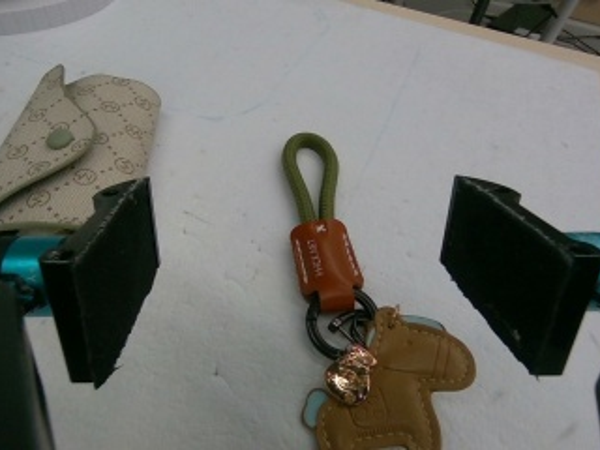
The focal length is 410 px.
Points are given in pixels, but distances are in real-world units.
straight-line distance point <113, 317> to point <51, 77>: 16.5 centimeters
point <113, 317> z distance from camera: 7.8 centimeters
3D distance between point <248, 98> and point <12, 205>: 14.5 centimeters
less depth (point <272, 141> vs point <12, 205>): Point <12, 205>
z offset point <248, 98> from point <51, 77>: 5.6 centimeters
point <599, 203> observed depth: 21.4 centimeters
